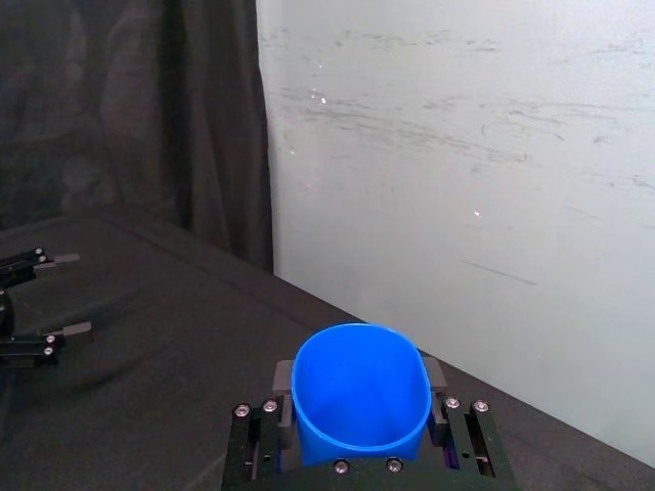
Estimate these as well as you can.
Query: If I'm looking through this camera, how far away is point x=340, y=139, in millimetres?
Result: 749
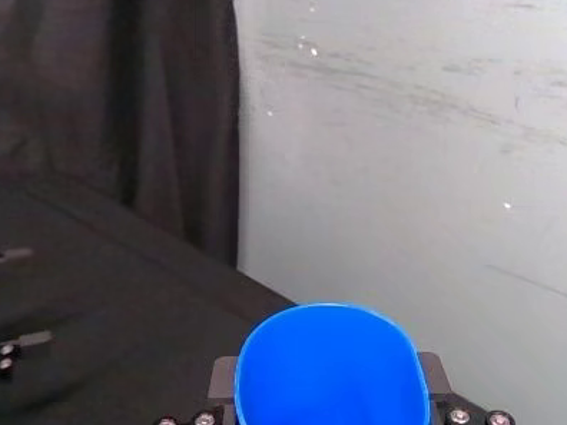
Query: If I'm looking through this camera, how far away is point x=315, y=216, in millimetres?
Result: 906
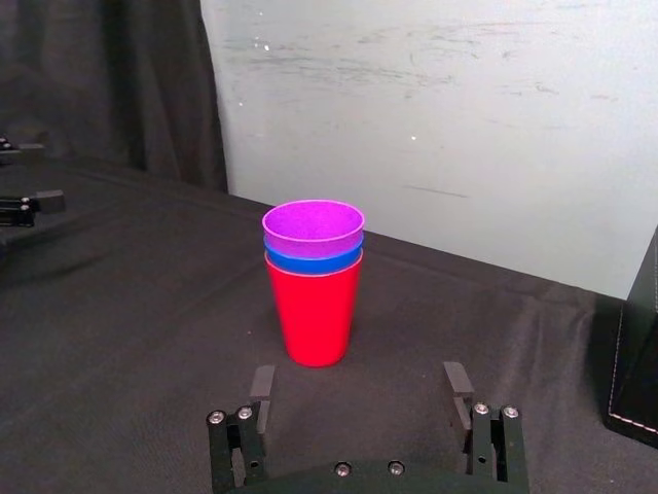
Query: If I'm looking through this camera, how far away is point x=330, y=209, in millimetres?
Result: 277
